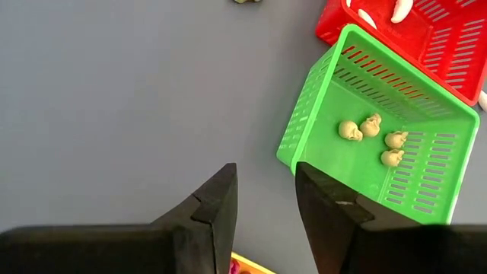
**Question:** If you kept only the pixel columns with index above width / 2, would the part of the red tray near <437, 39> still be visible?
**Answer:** yes

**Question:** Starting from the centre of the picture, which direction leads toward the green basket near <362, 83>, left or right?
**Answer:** right

